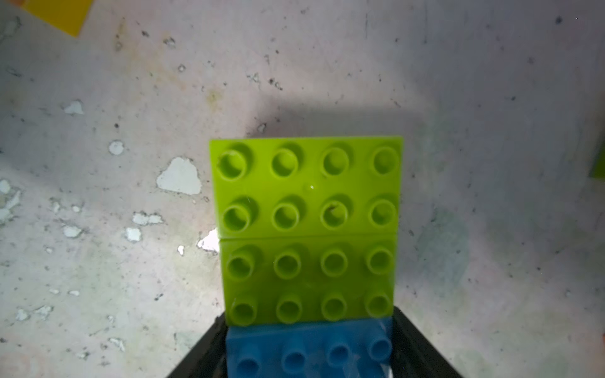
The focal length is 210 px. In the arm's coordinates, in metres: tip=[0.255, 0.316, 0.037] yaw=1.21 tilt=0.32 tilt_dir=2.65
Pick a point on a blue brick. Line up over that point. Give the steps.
Blue brick: at (341, 349)
Going straight down, the gripper lands at: (306, 316)
Gap right in the image ≈ 0.013 m
Gap up in the image ≈ 0.000 m
Image right, in the arm's axes = (cos(yaw), sin(yaw)) = (cos(1.21), sin(1.21)) = (0.353, 0.936)
Image up, in the arm's axes = (-sin(yaw), cos(yaw)) = (-0.936, 0.353)
Move = gap right × image right + gap up × image up = 0.013 × (0.353, 0.936) + 0.000 × (-0.936, 0.353) = (0.005, 0.012) m
New position = tip + move = (0.255, 0.316) + (0.005, 0.012) = (0.260, 0.328) m
Length of the move = √(0.005² + 0.012²) = 0.013 m
Lined up already (within 0.02 m)? 0.013 < 0.02, so yes
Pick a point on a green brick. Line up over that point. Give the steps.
Green brick: at (265, 298)
Going straight down, the gripper lands at: (306, 316)
Gap right in the image ≈ -0.015 m
Gap up in the image ≈ 0.018 m
Image right, in the arm's axes = (cos(yaw), sin(yaw)) = (cos(1.21), sin(1.21)) = (0.353, 0.936)
Image up, in the arm's axes = (-sin(yaw), cos(yaw)) = (-0.936, 0.353)
Move = gap right × image right + gap up × image up = -0.015 × (0.353, 0.936) + 0.018 × (-0.936, 0.353) = (-0.022, -0.008) m
New position = tip + move = (0.255, 0.316) + (-0.022, -0.008) = (0.233, 0.308) m
Length of the move = √((-0.022)² + (-0.008)²) = 0.023 m
Lined up already (within 0.02 m)? 0.023 ≥ 0.02, so no
